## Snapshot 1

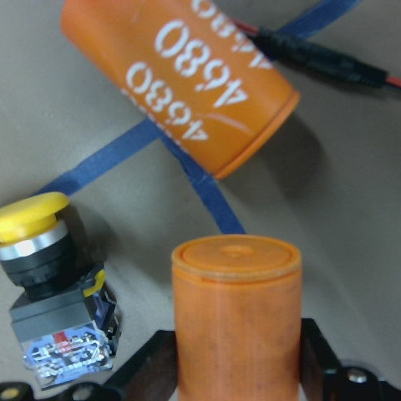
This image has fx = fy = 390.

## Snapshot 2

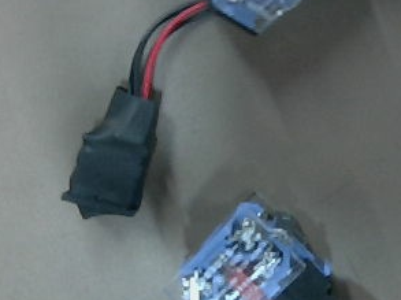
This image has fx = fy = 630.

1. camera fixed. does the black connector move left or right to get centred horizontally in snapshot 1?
left
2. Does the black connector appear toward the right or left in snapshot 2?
left
